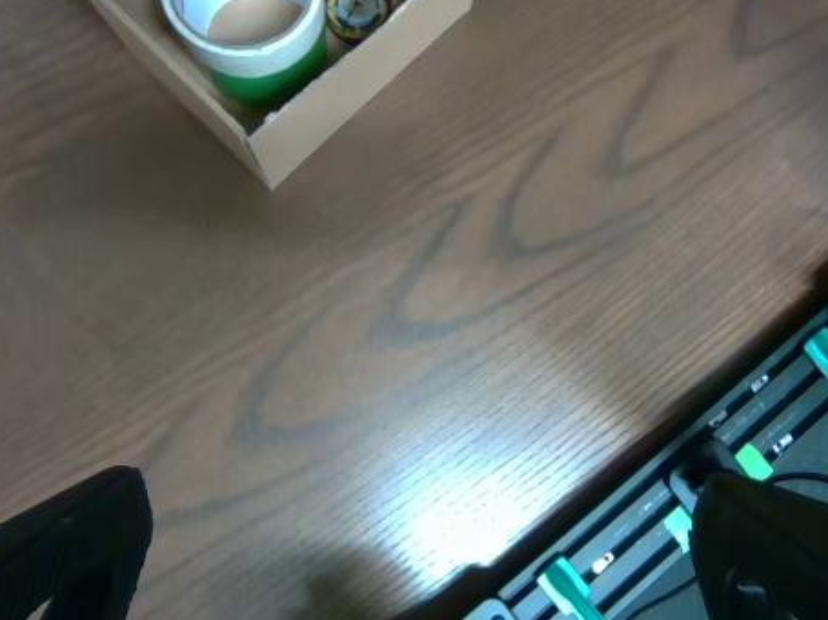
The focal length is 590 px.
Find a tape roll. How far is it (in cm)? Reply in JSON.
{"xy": [261, 66], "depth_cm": 33.2}
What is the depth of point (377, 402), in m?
0.38
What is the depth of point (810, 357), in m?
0.39
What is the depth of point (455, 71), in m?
0.41
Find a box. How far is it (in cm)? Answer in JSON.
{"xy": [273, 139], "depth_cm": 32.1}
